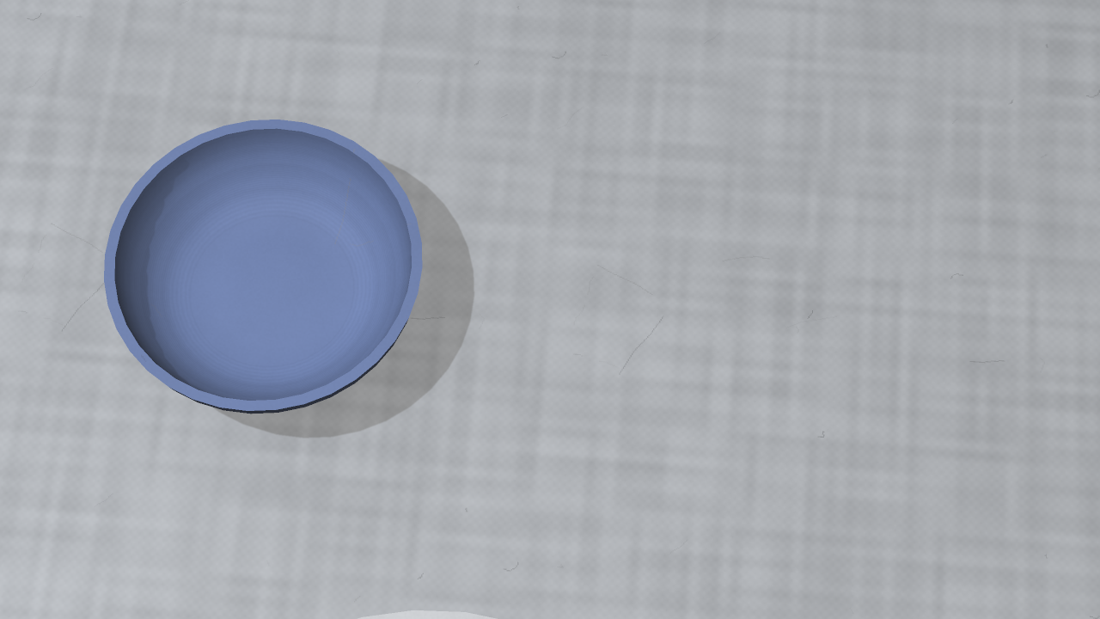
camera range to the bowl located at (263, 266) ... 0.66 m
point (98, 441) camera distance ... 0.65 m
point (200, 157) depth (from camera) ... 0.66 m
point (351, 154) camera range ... 0.65 m
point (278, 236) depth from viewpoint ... 0.67 m
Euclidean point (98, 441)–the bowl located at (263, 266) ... 0.07 m
